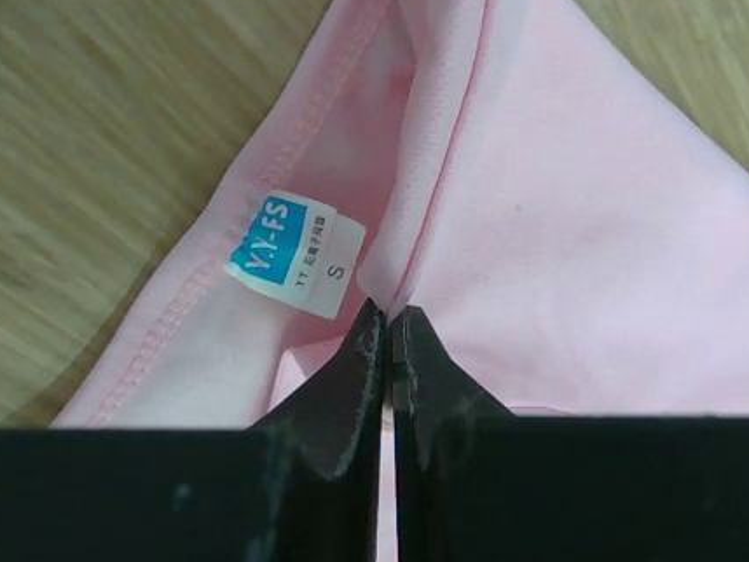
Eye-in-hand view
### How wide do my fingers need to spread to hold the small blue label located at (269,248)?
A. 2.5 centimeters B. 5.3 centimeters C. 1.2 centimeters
C. 1.2 centimeters

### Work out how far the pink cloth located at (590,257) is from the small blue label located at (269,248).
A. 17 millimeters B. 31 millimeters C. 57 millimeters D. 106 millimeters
D. 106 millimeters

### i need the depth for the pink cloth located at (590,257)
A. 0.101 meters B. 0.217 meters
B. 0.217 meters

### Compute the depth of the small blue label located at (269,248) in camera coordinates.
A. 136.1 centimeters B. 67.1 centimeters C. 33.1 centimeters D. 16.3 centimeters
D. 16.3 centimeters

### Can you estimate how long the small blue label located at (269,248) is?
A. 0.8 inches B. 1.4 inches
A. 0.8 inches

